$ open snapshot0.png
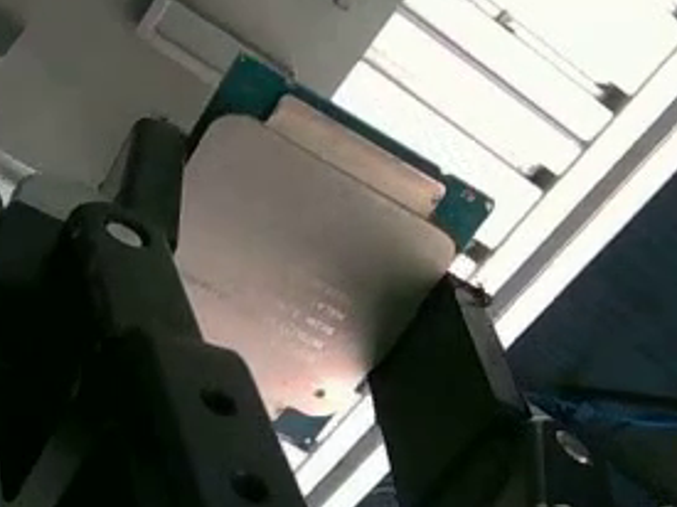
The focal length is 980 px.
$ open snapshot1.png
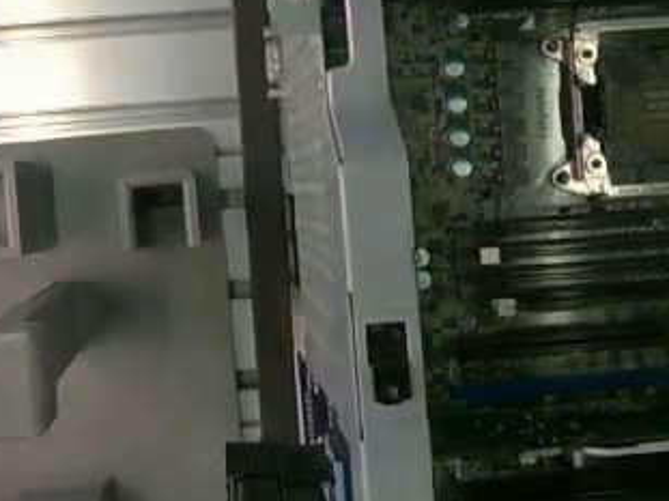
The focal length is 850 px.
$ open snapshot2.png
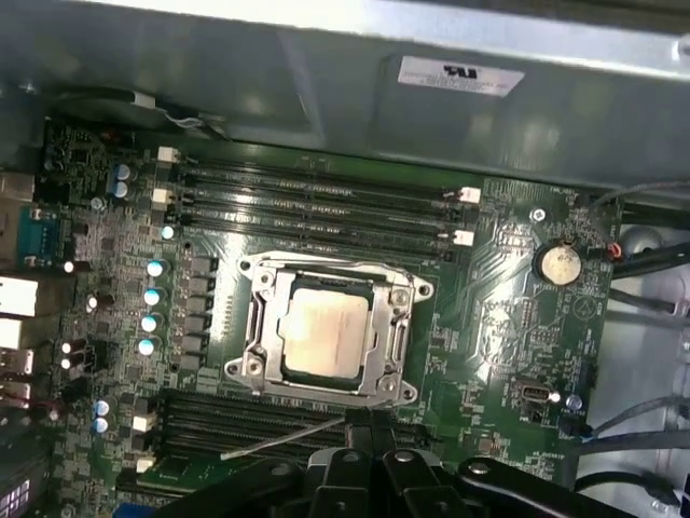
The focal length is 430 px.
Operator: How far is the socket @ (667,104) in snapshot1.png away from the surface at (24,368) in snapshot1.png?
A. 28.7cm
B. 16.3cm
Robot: A
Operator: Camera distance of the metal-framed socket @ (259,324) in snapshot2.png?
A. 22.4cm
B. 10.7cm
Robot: A
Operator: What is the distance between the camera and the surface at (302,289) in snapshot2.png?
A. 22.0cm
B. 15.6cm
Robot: A
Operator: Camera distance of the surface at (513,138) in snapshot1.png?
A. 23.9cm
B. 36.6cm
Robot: B
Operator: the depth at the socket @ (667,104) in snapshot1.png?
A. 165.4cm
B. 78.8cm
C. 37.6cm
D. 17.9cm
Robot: C
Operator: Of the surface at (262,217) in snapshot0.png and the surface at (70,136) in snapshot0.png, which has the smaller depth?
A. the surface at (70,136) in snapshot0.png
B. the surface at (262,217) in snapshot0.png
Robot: B
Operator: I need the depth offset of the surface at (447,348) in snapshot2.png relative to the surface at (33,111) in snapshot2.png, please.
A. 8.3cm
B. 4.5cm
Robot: B
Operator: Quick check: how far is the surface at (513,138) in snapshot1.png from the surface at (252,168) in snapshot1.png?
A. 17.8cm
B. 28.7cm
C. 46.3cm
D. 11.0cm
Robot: D
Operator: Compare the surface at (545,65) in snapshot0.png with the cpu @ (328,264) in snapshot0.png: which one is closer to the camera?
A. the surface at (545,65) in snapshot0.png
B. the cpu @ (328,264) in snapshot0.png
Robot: B
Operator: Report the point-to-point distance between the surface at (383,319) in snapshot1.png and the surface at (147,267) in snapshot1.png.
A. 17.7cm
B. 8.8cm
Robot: A
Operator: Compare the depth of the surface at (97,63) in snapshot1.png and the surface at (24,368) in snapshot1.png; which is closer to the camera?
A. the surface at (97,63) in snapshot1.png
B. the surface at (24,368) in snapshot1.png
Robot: B
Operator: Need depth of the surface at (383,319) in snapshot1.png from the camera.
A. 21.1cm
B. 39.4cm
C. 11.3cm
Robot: A
